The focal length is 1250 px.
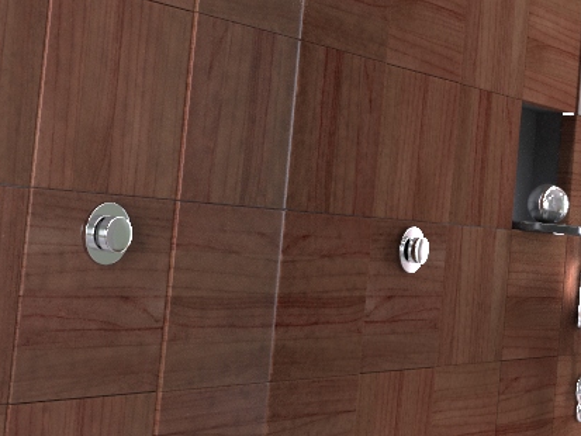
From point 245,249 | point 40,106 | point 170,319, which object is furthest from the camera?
point 245,249

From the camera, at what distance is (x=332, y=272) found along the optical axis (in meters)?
2.24

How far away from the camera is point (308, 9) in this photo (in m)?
2.31

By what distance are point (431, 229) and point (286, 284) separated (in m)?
0.32

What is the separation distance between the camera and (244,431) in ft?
7.43

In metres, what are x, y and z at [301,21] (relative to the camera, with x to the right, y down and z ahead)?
(0.02, -0.37, 2.31)

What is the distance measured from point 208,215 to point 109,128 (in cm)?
28

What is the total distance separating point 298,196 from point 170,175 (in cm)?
32

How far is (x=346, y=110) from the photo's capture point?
7.36 feet

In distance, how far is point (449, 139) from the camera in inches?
83.2

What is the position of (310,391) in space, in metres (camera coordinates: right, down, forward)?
(0.03, 0.31, 2.26)

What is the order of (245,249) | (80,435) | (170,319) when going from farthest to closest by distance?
(245,249), (170,319), (80,435)

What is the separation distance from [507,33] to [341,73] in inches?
13.2

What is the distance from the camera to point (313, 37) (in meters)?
2.30

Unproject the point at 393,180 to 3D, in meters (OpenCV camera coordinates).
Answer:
(0.18, -0.07, 2.18)

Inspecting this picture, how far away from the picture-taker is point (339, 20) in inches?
89.0

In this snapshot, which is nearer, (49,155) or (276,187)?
(49,155)

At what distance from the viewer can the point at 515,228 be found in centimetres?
203

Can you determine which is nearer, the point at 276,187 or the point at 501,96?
the point at 501,96

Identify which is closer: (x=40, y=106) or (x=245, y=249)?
(x=40, y=106)

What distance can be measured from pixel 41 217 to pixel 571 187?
0.82m

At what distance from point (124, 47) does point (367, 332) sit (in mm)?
659

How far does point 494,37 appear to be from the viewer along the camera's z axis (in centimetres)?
207
